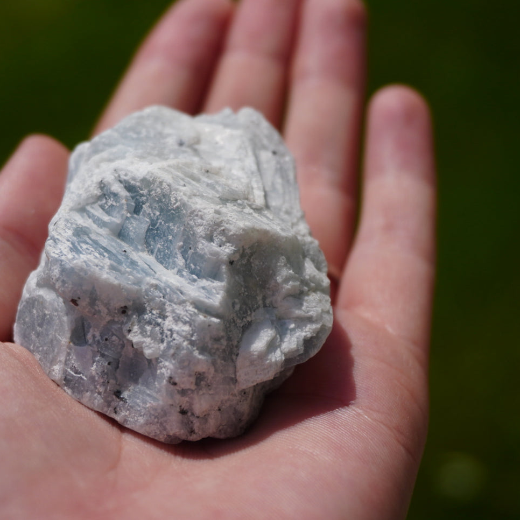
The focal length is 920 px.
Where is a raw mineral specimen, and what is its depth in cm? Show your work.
Pixel: (177, 274)
Endpoints: (142, 433), (217, 113)
Size in pixels = √((217 - 142)² + (433 - 113)²) = 329 px
Real size ≈ 6.0 cm
Distance from the camera = focal length × real size / size in pixels = 920 × 6.0 / 329 = 16.8 cm
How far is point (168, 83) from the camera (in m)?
0.24
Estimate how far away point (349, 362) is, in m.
0.18
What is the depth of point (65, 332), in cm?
16.9
